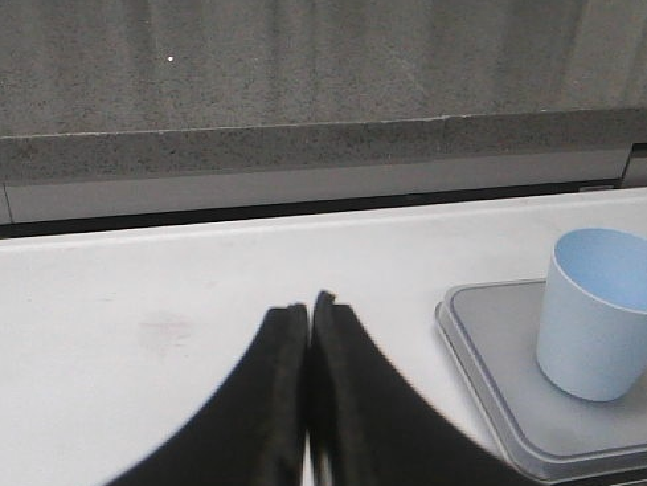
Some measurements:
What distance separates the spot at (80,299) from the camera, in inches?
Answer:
approx. 19.4 inches
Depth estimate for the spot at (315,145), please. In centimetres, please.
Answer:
approx. 55.3 centimetres
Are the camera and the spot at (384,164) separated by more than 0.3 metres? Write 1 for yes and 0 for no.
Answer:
1
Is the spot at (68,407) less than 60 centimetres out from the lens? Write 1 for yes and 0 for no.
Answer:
1
